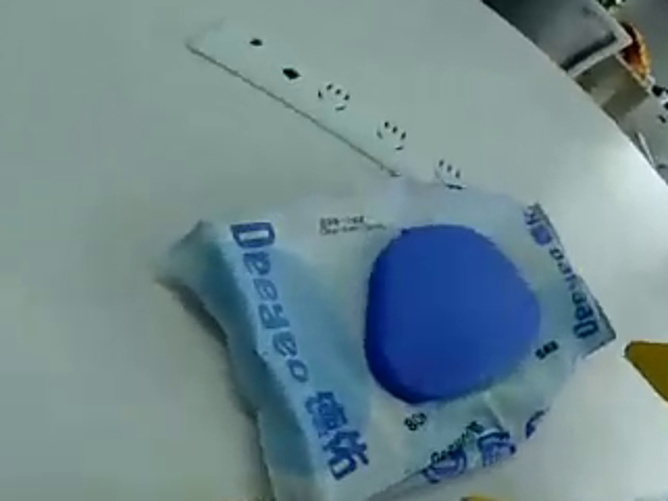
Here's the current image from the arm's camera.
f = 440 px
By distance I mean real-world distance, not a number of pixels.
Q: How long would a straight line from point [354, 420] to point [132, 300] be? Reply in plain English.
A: The vector from point [354, 420] to point [132, 300] has a length of 10.1 centimetres.
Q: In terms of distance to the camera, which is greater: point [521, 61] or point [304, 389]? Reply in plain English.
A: For point [521, 61] versus point [304, 389], the deeper object is point [521, 61].
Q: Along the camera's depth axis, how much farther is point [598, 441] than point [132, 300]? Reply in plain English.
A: The additional distance from the camera to point [598, 441], beyond point [132, 300], is 8.6 centimetres.
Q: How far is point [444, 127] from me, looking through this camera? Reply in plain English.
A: The distance from the camera to point [444, 127] is 35.0 centimetres.
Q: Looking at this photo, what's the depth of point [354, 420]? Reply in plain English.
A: The camera sees point [354, 420] at a depth of 15.8 centimetres.
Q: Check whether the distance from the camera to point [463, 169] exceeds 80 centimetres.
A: no
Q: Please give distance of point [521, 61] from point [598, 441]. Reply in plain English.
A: The distance separating point [521, 61] and point [598, 441] is roughly 58.3 centimetres.
